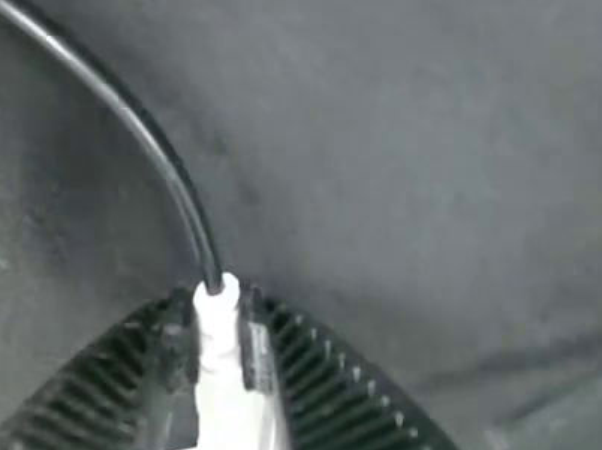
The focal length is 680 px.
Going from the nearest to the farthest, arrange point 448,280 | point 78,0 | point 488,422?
1. point 78,0
2. point 448,280
3. point 488,422

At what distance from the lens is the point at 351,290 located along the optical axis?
149mm

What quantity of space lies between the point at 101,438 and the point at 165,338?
27 millimetres

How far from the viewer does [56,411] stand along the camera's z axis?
0.097 m

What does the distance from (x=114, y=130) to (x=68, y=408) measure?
2.43 inches

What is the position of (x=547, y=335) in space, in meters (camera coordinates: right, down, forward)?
(0.054, 0.024, 0.154)

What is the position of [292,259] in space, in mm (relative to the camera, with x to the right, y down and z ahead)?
(-2, 7, 146)

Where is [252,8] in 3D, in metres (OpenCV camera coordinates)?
(-0.009, -0.038, 0.120)

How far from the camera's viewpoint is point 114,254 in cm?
15.2

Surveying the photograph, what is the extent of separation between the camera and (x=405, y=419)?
0.324ft

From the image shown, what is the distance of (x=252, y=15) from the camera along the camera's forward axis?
0.120 meters

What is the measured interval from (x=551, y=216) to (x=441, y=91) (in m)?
0.035

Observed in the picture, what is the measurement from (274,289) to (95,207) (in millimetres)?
44

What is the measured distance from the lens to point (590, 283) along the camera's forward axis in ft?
0.479

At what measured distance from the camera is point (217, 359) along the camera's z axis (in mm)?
134

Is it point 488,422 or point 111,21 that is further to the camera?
point 488,422

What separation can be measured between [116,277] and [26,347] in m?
0.034

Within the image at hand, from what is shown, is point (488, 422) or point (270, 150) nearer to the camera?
point (270, 150)

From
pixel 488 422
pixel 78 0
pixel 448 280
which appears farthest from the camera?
pixel 488 422

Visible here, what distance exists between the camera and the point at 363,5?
119 millimetres

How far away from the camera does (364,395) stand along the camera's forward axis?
104 mm

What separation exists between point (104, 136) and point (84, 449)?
69 mm

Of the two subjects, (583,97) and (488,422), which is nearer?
(583,97)
